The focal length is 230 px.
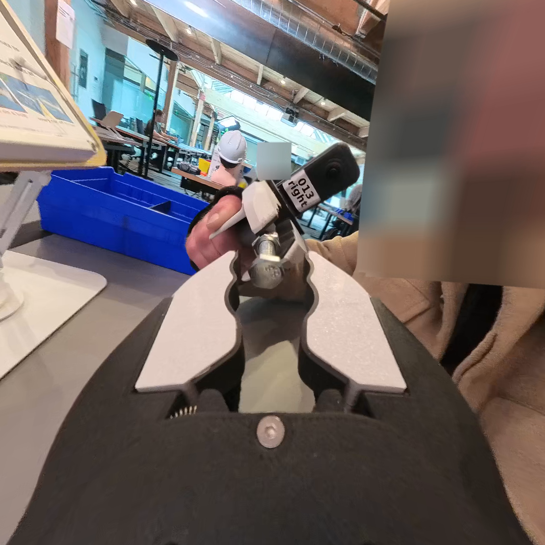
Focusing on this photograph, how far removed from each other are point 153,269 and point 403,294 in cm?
40.6

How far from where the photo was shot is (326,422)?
51 millimetres

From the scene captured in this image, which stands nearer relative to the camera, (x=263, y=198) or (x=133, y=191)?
(x=263, y=198)

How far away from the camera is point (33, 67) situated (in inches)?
9.78

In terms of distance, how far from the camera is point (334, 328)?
7.8cm

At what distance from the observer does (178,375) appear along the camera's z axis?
0.064 metres

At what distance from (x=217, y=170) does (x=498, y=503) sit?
1.947 m

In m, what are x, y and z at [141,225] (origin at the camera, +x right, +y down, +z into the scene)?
(-0.221, -0.078, 0.384)

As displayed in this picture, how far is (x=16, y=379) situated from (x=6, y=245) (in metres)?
0.176

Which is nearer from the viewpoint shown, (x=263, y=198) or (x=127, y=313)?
(x=263, y=198)

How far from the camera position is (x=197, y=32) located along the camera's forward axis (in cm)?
477.8

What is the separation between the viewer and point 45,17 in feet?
9.244

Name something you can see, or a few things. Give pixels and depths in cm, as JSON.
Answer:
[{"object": "bolt", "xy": [266, 266], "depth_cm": 11.3}]

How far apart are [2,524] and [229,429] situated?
19.6cm

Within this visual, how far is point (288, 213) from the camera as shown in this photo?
22.8 centimetres

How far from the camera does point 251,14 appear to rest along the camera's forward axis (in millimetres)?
3237

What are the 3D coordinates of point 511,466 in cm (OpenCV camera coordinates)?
(17.4, 14.2, 16.7)
